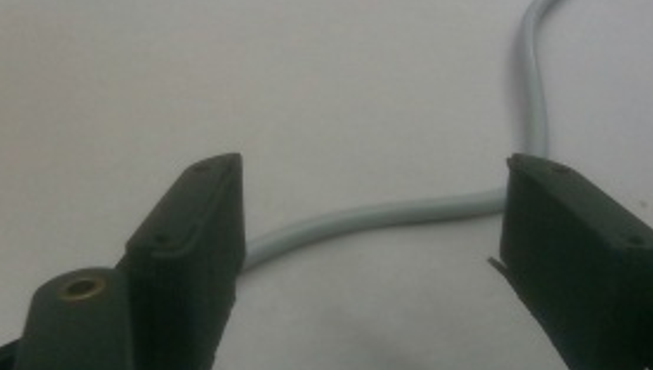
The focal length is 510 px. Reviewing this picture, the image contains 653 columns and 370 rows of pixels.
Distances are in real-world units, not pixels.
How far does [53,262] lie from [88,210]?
20 millimetres

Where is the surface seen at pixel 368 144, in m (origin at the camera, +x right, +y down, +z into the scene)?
(0.016, -0.015, 0.193)

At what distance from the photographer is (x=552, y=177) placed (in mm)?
89

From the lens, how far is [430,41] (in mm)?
231

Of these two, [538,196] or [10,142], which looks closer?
[538,196]

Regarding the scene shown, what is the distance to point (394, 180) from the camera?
18.3cm

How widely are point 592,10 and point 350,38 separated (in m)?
0.124

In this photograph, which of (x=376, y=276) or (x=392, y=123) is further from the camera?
(x=392, y=123)

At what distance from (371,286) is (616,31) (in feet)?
0.593

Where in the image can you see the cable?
[533,95]

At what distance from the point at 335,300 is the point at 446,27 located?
14.7 centimetres

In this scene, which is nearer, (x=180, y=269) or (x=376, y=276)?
(x=180, y=269)

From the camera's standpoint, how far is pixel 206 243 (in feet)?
0.247

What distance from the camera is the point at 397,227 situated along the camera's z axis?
0.172 meters

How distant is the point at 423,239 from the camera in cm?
16.9

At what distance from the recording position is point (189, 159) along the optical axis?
18.8 cm

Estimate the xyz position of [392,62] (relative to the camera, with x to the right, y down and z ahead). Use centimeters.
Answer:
(2.9, -5.4, 22.2)

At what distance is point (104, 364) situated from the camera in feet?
0.177
